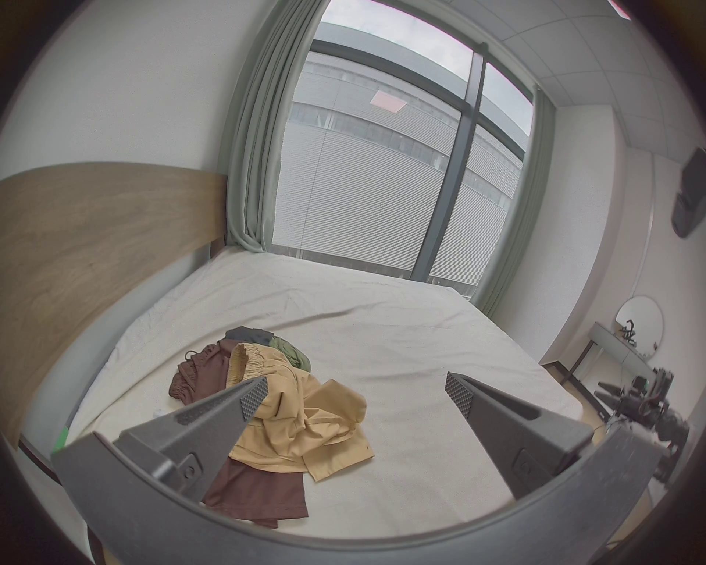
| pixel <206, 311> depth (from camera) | 57.6 cm |
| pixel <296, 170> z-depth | 119.3 cm |
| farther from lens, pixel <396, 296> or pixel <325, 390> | pixel <396, 296> |
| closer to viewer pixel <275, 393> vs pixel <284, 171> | pixel <275, 393> |
